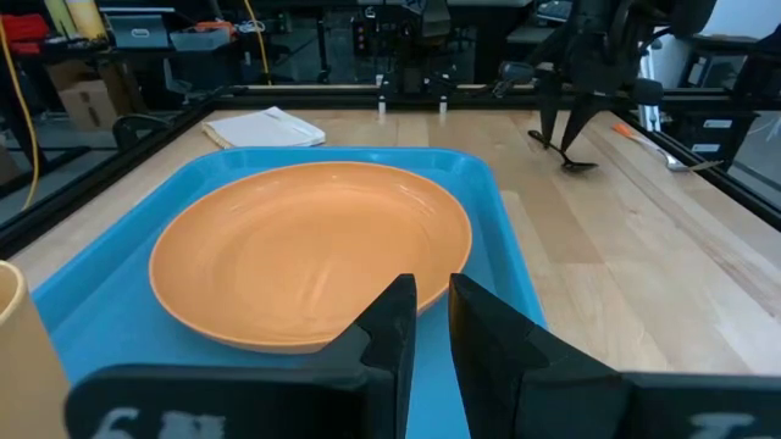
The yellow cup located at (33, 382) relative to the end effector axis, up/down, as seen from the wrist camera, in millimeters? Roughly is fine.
down: 58
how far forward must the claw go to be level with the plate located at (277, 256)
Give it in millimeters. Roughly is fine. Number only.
219
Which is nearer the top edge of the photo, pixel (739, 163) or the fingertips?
pixel (739, 163)
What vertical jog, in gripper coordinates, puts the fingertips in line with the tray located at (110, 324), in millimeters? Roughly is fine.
down: 109
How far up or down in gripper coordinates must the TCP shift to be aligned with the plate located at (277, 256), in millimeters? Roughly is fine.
down: 90
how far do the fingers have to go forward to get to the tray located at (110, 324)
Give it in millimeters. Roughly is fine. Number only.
143
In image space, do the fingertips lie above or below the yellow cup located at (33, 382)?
above
